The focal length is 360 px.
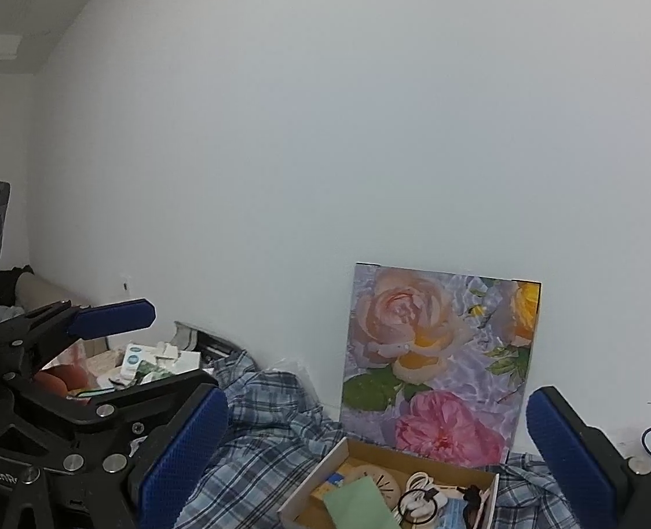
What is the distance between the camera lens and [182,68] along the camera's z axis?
0.820m

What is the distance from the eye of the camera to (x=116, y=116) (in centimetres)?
103.3

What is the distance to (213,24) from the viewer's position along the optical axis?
752 mm

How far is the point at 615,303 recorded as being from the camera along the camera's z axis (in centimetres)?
38.2

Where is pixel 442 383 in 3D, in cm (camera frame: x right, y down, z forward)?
(17.0, 17.5, 48.5)

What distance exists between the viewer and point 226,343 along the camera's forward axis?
728 mm

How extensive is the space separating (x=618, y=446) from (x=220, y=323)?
33.40 inches

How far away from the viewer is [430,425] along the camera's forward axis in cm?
48.9

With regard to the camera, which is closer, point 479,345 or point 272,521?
point 272,521

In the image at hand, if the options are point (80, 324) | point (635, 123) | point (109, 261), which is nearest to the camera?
point (80, 324)

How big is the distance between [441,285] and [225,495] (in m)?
0.439

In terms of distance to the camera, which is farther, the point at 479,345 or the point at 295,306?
the point at 295,306

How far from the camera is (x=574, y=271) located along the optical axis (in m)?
0.413

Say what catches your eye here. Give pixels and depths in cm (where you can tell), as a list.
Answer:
- coiled white cable (419, 500)
- folded green cloth (361, 514): 34.9 cm
- blue pack (447, 522): 31.4 cm

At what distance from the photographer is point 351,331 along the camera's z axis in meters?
0.582

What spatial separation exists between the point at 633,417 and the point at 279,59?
0.926 meters

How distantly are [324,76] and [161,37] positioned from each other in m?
0.711

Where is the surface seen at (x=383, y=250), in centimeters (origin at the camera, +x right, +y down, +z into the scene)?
(9.2, -2.3, 56.7)
